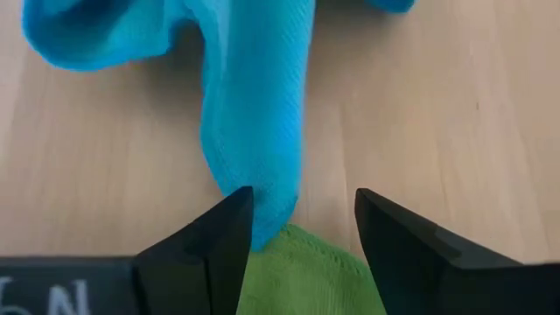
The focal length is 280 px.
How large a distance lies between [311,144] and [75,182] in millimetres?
101

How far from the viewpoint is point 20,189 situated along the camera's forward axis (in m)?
0.113

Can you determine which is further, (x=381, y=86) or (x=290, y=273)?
(x=381, y=86)

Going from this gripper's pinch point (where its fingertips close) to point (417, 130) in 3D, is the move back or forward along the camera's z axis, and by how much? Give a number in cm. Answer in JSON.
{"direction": "forward", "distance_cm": 2.8}

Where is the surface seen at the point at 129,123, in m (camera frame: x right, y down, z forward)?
(-0.066, -0.015, 0.124)

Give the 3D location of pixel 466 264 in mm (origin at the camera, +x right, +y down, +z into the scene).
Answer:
(37, 21, 56)

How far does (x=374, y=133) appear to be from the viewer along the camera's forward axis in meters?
0.135

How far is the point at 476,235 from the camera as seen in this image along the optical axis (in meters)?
0.128

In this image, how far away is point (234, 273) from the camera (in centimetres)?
8.5

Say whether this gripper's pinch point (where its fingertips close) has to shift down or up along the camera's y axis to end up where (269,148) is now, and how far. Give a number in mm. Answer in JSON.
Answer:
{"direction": "up", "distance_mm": 22}

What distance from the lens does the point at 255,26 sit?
92 millimetres

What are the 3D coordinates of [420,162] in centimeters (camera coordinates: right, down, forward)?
(6.6, 0.2, 13.4)

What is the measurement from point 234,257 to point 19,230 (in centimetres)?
9.2

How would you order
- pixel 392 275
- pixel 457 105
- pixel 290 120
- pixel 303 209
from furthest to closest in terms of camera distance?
pixel 457 105 → pixel 303 209 → pixel 290 120 → pixel 392 275

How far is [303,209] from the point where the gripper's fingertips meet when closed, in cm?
1.4

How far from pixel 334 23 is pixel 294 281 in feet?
0.416

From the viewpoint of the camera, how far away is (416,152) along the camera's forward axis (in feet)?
0.442

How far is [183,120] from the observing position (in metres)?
0.127

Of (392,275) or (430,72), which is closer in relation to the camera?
(392,275)

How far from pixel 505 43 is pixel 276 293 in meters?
0.179

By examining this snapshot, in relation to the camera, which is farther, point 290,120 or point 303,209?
point 303,209

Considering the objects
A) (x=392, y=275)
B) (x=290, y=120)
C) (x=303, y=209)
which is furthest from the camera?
(x=303, y=209)

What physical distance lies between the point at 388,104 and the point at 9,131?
0.556ft

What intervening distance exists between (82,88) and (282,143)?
0.314 ft

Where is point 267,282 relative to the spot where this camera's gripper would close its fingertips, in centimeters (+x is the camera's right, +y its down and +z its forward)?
(-1.6, 3.0, 0.3)

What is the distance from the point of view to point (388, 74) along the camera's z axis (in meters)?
0.143

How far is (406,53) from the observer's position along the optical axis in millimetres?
148
